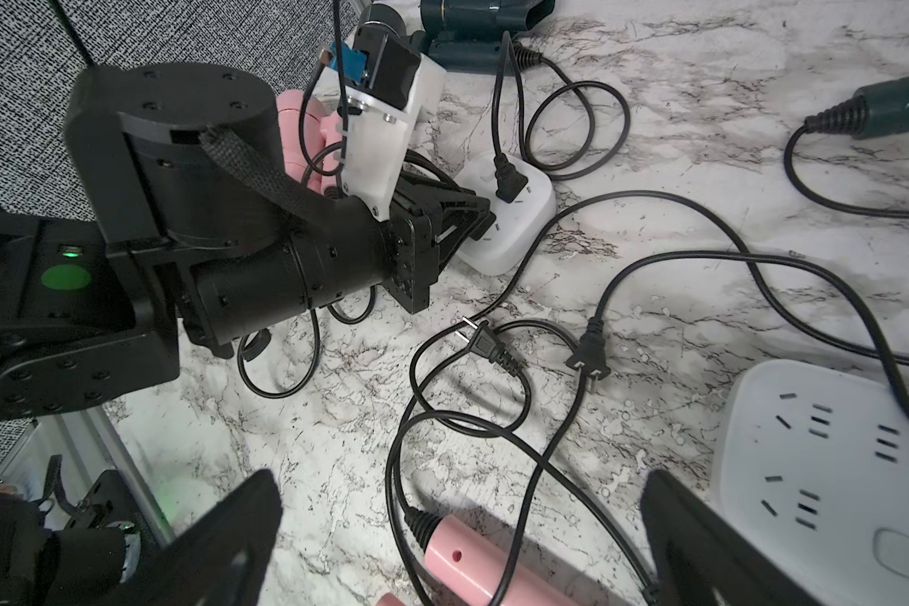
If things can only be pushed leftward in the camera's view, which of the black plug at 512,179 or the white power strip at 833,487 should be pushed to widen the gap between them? the black plug
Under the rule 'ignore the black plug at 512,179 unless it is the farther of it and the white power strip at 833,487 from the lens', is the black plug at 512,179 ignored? no
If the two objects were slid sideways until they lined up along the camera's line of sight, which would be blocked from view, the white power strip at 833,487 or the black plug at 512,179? the black plug
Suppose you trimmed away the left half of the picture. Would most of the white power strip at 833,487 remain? yes
